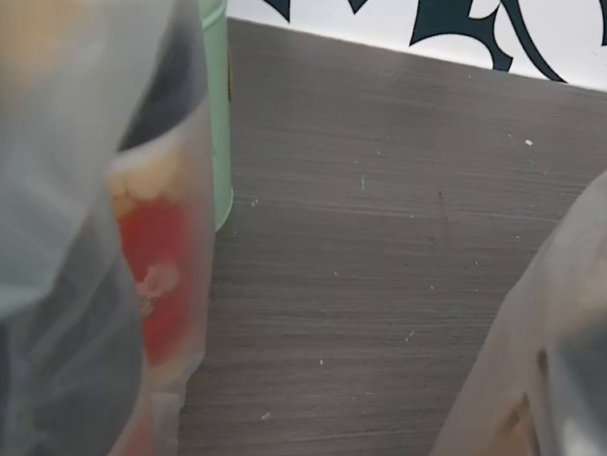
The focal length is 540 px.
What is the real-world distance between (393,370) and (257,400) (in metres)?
0.080

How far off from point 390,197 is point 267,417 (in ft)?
0.622

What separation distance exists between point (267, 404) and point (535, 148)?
0.345 m

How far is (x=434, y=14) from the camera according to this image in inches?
21.98

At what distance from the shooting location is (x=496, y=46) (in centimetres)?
58.1

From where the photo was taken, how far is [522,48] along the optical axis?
581 millimetres

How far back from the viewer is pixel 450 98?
52.1 centimetres

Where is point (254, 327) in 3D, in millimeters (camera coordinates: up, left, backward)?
(-56, 25, -337)

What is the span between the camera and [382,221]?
40.2 cm

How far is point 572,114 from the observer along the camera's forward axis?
0.531 metres

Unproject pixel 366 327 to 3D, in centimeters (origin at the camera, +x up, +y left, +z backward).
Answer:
(-5.9, -4.2, -34.2)

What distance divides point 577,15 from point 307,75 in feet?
1.009

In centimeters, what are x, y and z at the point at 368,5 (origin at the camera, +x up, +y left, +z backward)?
(20.7, -7.0, -55.7)

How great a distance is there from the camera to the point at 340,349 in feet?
1.086

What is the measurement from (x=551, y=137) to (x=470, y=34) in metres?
0.146

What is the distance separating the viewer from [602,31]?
1.849 ft

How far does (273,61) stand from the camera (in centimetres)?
51.4
